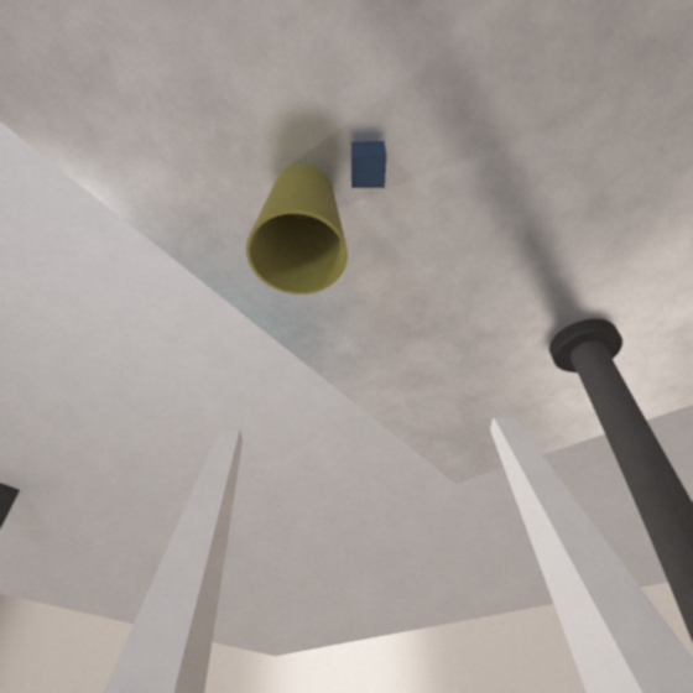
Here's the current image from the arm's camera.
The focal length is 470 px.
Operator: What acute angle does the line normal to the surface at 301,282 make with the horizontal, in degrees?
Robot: 7
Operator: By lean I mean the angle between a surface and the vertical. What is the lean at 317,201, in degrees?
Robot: 7
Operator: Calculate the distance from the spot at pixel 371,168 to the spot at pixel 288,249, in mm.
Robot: 110
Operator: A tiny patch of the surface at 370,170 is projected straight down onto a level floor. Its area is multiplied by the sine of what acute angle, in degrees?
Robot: 90
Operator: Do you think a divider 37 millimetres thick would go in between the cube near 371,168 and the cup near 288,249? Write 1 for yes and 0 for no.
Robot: 0
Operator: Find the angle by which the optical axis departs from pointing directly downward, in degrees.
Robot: 46
